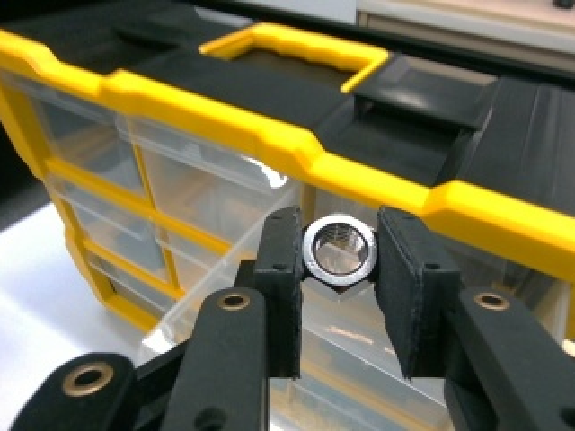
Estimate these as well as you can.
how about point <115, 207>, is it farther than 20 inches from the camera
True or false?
false
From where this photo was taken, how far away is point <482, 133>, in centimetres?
18.5 centimetres
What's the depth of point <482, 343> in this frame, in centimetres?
6.0 centimetres
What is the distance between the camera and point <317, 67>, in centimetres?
28.0 centimetres
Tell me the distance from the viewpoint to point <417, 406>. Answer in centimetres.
26.0 centimetres
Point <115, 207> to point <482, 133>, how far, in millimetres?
264 millimetres
